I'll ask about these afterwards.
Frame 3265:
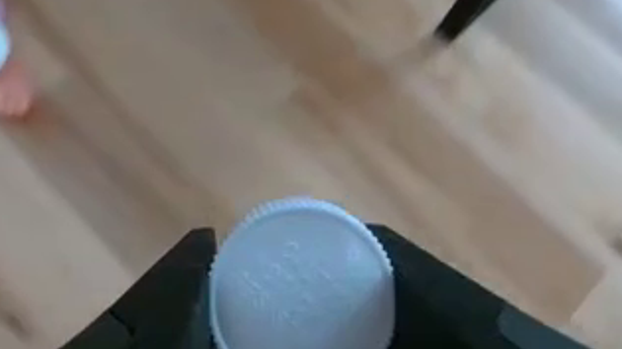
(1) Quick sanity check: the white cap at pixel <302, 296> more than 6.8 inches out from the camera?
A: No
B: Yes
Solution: A
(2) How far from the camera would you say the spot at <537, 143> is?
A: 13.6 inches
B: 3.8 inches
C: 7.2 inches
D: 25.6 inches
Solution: A
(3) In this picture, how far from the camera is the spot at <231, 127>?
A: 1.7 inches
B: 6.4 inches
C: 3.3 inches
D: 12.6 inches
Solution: D
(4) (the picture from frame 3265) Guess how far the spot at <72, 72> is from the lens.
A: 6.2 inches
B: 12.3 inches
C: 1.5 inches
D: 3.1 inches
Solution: B
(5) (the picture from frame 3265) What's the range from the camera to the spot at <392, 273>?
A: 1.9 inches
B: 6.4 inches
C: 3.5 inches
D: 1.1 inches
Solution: C
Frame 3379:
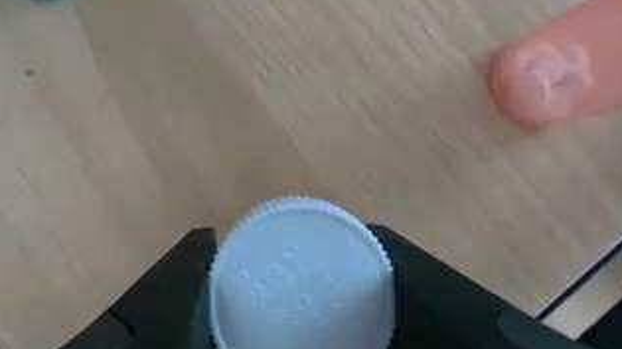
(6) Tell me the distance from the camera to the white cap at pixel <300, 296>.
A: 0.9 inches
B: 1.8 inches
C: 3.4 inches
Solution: C
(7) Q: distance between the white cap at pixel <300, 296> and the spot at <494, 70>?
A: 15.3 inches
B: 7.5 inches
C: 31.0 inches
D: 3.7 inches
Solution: D
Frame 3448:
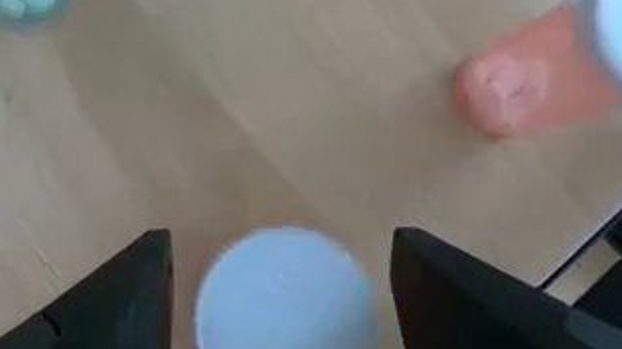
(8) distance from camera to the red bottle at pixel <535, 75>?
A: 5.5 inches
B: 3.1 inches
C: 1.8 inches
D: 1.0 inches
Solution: A
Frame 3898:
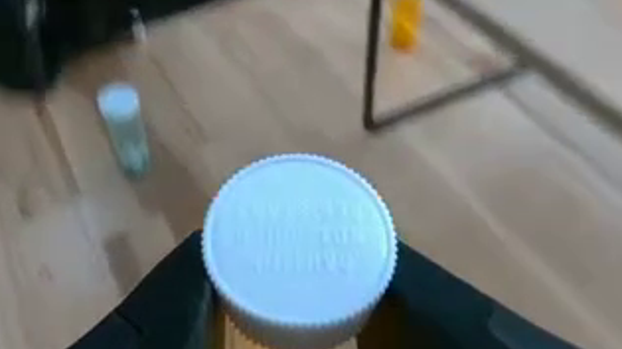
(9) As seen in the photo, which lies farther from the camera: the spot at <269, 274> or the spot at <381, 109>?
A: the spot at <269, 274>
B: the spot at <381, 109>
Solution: B
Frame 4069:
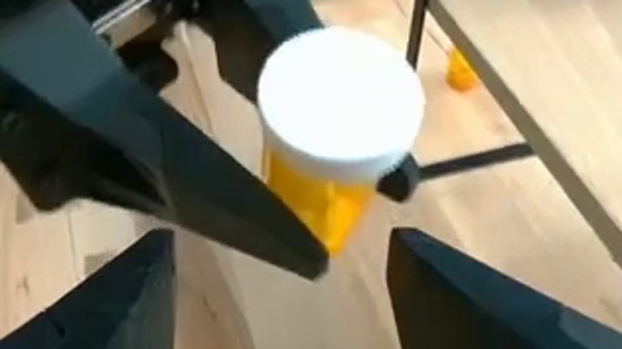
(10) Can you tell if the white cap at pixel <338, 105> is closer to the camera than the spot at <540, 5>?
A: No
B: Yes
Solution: B
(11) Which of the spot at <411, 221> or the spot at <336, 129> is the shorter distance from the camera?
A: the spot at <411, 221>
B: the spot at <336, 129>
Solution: B
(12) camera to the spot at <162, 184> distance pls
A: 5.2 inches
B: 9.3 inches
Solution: A
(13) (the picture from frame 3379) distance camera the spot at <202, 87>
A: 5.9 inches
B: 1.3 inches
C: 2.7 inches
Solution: A
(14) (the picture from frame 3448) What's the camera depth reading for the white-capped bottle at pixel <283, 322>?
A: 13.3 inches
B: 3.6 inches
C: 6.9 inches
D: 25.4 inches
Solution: B
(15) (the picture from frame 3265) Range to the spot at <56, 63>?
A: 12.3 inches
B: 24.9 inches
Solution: A
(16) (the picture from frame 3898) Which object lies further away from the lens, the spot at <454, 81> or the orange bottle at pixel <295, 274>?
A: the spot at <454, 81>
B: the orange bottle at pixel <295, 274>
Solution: A
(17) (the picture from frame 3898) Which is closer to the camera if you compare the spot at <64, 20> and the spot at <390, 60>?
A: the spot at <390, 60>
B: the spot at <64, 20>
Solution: B
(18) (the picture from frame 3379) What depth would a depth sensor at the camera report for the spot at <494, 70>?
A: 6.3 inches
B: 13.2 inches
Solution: A
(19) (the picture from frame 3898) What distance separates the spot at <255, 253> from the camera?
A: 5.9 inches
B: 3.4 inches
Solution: B
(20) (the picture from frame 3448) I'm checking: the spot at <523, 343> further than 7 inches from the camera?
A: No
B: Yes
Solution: A
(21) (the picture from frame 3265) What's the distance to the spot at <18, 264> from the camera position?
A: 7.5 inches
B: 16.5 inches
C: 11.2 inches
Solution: C
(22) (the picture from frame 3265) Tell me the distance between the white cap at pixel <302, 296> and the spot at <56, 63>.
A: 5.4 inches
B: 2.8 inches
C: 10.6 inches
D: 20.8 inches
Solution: C
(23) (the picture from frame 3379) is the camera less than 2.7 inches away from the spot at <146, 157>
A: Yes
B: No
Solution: B
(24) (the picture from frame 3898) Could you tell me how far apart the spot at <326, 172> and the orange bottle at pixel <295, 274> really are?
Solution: 0.6 inches
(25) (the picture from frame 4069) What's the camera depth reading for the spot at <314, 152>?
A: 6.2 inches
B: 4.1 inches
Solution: B
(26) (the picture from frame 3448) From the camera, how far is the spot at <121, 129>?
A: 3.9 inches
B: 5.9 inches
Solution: B
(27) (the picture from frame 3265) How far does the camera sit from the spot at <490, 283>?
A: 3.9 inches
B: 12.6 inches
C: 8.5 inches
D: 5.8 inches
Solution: B
